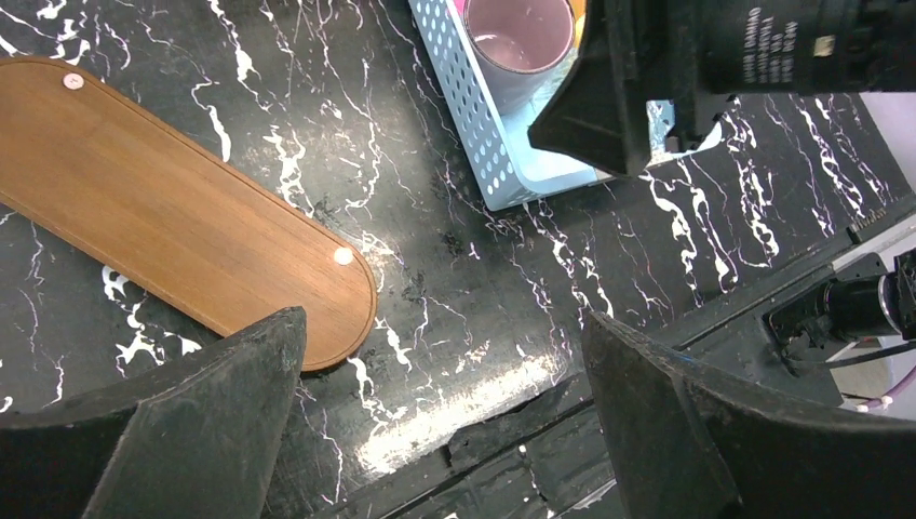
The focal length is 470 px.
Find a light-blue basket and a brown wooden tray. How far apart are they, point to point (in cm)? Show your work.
Light-blue basket: pixel (516, 168), depth: about 33.6 cm
Brown wooden tray: pixel (109, 178), depth: about 30.9 cm
Offset across the image: about 27.6 cm
Depth offset = 33.6 - 30.9 = 2.7 cm
Total distance = sqrt(offset across the image^2 + depth offset^2) = sqrt(27.6^2 + 2.7^2) = 27.7 cm
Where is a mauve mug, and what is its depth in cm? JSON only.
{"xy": [520, 29], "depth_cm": 38.9}
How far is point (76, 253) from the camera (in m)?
0.32
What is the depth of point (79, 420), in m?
0.06
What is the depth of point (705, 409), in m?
0.08
